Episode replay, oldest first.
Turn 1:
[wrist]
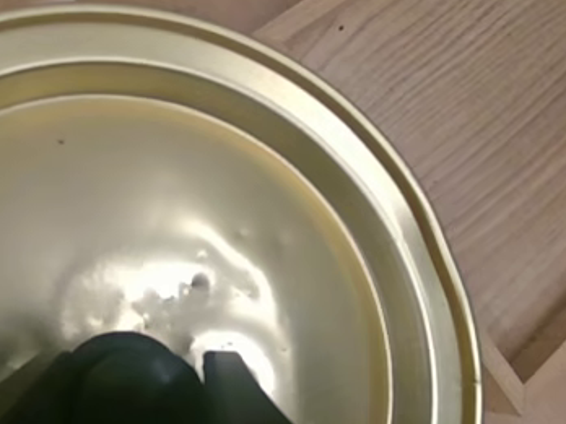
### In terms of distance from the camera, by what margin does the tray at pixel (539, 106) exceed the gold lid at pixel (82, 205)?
136 mm

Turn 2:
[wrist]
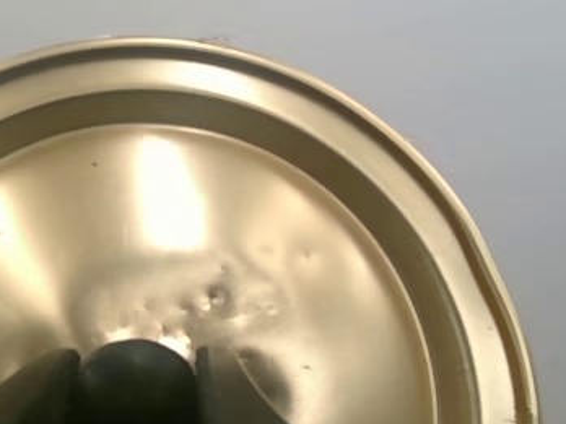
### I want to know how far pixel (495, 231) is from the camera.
418 mm

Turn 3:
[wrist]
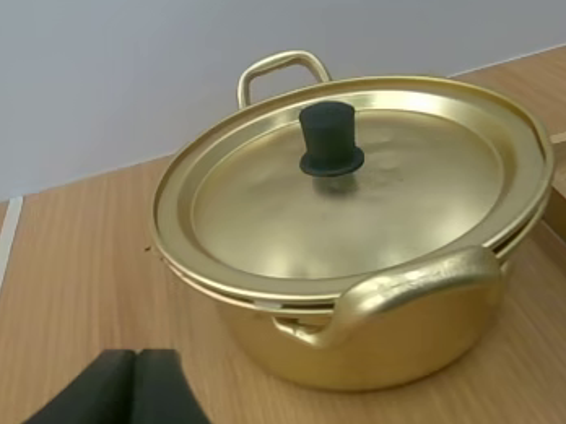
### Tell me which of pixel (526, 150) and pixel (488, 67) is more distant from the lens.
pixel (488, 67)

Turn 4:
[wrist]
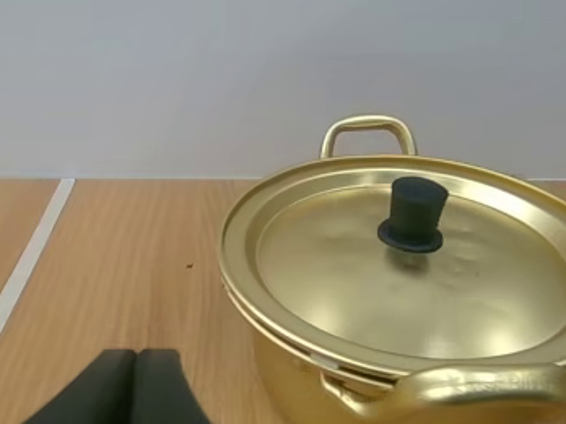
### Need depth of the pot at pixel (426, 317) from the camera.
242 mm

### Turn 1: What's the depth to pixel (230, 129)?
151 mm

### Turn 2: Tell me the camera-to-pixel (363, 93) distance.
391 mm

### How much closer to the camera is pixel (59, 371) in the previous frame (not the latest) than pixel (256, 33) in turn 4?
120 mm

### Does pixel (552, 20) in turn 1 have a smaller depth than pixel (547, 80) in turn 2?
yes

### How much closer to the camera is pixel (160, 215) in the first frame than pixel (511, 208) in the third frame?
94 mm

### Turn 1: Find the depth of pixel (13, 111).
133 mm

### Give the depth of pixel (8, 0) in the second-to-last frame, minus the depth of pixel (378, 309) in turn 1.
240 mm

